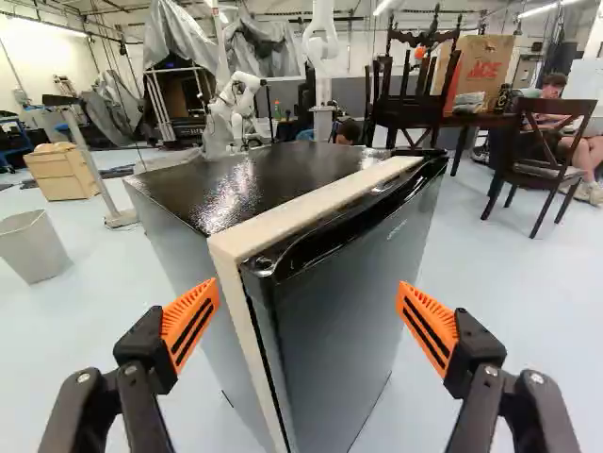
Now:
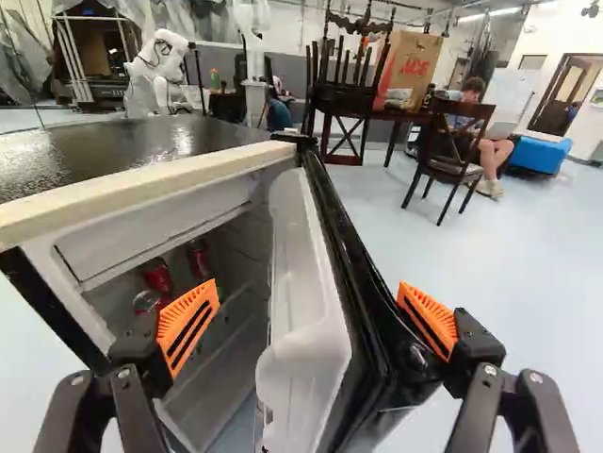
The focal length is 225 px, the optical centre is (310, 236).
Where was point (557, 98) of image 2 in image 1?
out of view
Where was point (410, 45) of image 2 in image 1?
[478, 48]
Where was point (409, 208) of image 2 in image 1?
[490, 218]
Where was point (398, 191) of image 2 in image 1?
[472, 200]
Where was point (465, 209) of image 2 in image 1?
[563, 217]
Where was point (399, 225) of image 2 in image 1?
[479, 237]
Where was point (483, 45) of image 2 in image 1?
[557, 38]
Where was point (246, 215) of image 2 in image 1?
hidden
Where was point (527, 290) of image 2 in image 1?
out of view
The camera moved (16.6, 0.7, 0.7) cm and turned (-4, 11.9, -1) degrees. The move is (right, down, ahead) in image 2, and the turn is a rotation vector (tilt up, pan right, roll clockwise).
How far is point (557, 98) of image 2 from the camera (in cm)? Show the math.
In image 1: out of view, so can't triangulate
Depth ≈ 475.7 cm
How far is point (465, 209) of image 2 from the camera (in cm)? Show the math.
In image 1: (563, 217)
Lens distortion: too large to triangulate
Depth ≈ 222.7 cm
